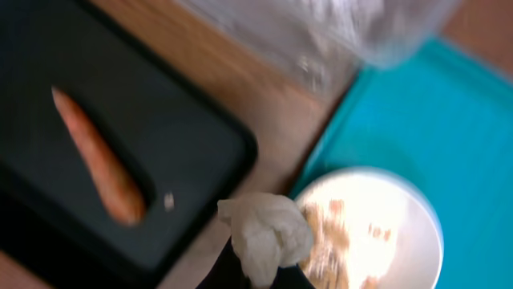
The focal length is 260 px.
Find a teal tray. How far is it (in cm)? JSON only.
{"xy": [421, 124], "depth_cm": 23.2}
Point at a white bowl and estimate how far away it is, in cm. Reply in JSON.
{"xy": [369, 185], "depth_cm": 20.5}
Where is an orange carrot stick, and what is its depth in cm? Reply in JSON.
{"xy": [116, 187], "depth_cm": 20.5}
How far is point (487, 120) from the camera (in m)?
0.233
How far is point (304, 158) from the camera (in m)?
0.235
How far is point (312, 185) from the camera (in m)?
0.230
